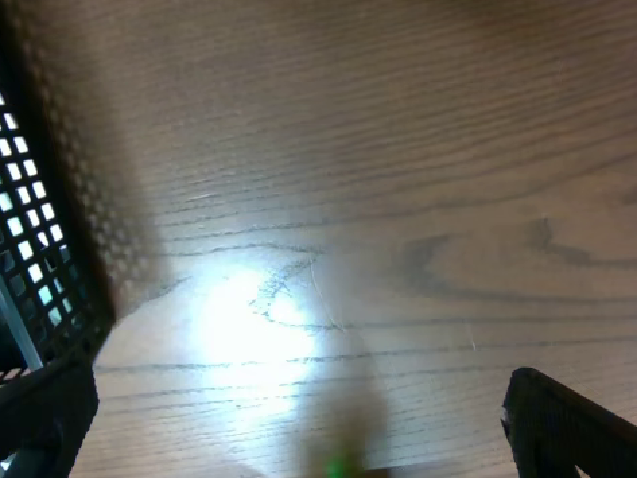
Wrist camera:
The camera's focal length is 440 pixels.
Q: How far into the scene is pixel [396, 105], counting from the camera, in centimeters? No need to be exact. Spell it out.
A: twenty-four centimetres
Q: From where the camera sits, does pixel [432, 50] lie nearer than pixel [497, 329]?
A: yes
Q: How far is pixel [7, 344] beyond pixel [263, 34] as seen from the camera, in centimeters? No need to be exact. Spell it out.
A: four centimetres
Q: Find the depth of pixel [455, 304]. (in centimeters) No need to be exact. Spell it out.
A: twenty-seven centimetres
